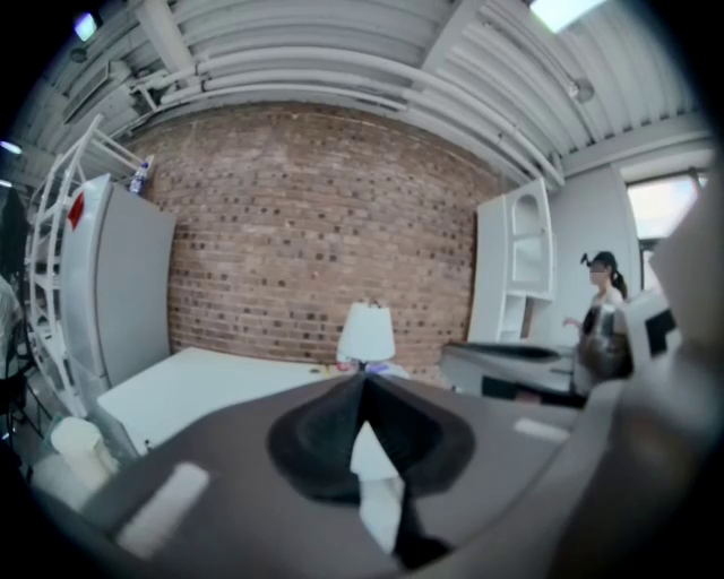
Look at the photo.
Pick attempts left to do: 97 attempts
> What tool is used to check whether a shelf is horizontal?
A spirit level
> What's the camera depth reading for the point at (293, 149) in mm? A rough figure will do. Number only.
873
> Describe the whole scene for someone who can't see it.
A wide, round view shows an indoor room with a brick wall and a pale ceiling crossed by pipes and beams. A white table, a lamp with a white shade, a tall grey cabinet or fridge and a white cupboard stand along the wall. A person with dark hair is on the right near a window, and a black gripper fills the lower middle.
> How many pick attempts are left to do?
97 attempts
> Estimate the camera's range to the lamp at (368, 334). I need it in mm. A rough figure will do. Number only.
566
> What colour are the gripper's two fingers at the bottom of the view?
Black
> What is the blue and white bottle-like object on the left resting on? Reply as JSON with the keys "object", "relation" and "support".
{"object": "blue and white bottle-like object", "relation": "on", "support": "tall grey cabinet or fridge"}
